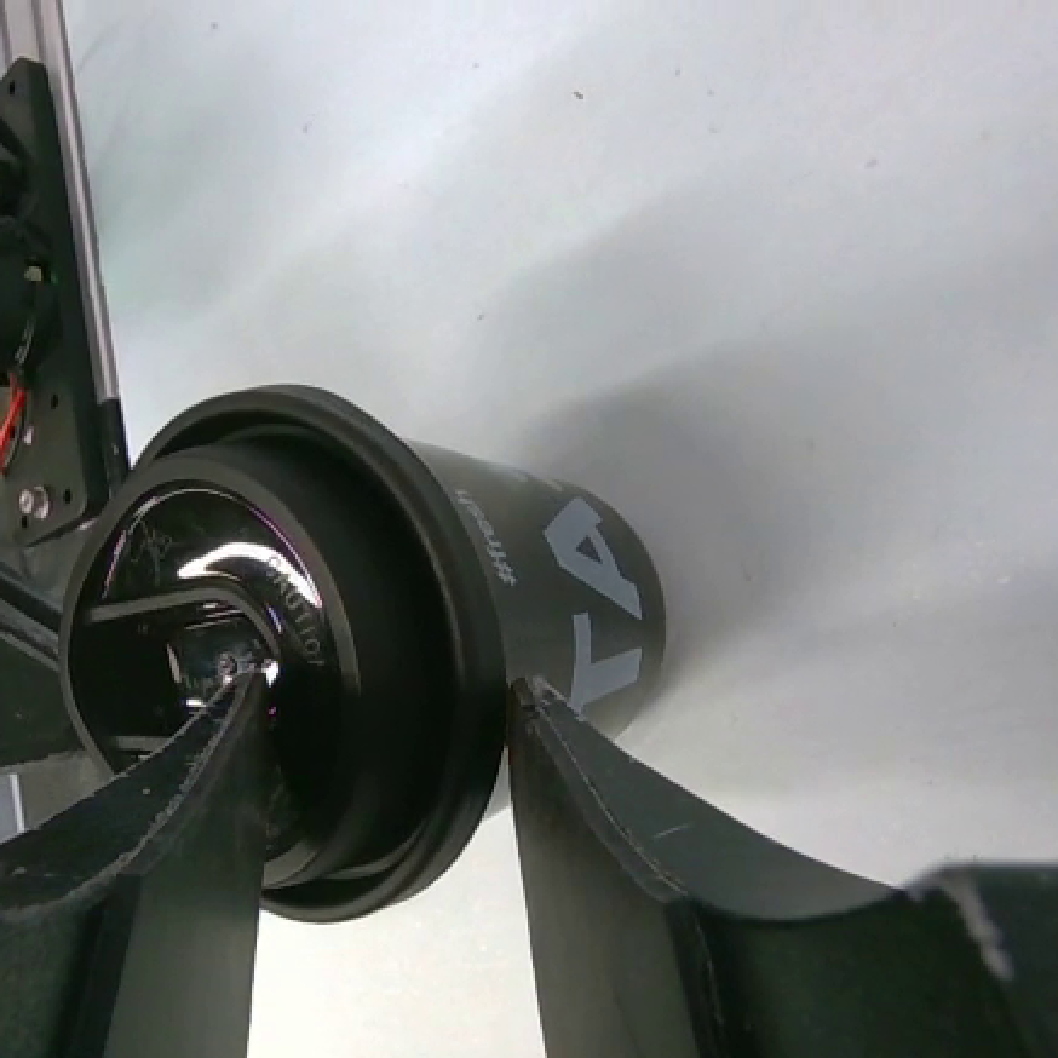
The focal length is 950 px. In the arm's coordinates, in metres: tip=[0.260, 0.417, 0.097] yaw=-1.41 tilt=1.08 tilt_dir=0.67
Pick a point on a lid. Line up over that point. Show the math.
Lid: at (347, 608)
Going straight down, the gripper lands at: (395, 693)
Gap right in the image ≈ 0.005 m, after correcting for the viewing angle (in raw pixels, the point is left of the landing spot)
Gap up in the image ≈ 0.013 m
Image right, in the arm's axes = (cos(yaw), sin(yaw)) = (cos(-1.41), sin(-1.41)) = (0.160, -0.987)
Image up, in the arm's axes = (-sin(yaw), cos(yaw)) = (0.987, 0.160)
Move = gap right × image right + gap up × image up = 0.005 × (0.160, -0.987) + 0.013 × (0.987, 0.160) = (0.014, -0.003) m
New position = tip + move = (0.260, 0.417) + (0.014, -0.003) = (0.274, 0.414) m
Length of the move = √(0.014² + (-0.003)²) = 0.014 m
Lined up already (within 0.02 m)? 0.014 < 0.02, so yes
